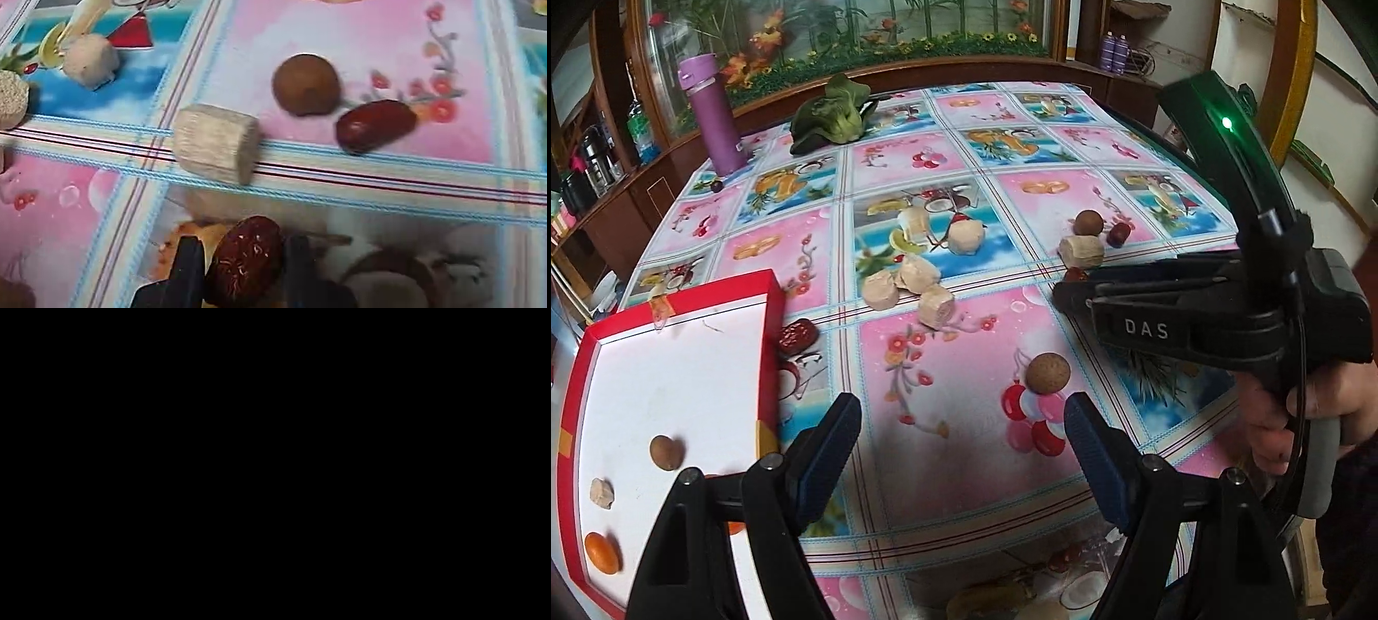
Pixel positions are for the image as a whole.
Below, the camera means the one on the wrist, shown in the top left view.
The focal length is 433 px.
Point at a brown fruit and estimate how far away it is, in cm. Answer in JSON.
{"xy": [306, 84], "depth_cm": 15.6}
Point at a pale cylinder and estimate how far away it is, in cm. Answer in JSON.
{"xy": [217, 145], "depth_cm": 14.2}
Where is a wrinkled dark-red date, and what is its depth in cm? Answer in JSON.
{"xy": [245, 271], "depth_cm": 11.6}
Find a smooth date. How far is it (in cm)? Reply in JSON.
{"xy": [377, 125], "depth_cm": 14.8}
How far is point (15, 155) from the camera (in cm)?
18.7
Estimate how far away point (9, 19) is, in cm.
25.8
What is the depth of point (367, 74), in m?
0.176
